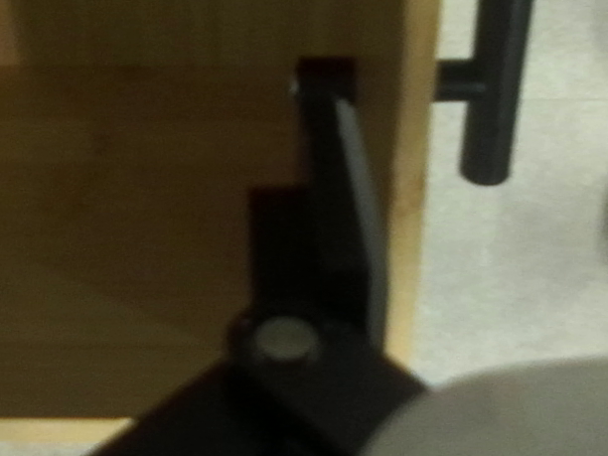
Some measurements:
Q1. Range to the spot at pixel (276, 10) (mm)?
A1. 287 mm

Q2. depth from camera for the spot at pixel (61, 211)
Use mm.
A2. 246 mm

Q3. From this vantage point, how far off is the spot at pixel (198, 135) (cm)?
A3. 27 cm

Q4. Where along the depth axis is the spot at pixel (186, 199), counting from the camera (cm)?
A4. 25 cm

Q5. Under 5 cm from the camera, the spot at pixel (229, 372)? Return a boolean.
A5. false

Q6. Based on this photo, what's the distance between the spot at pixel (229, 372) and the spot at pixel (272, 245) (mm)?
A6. 25 mm

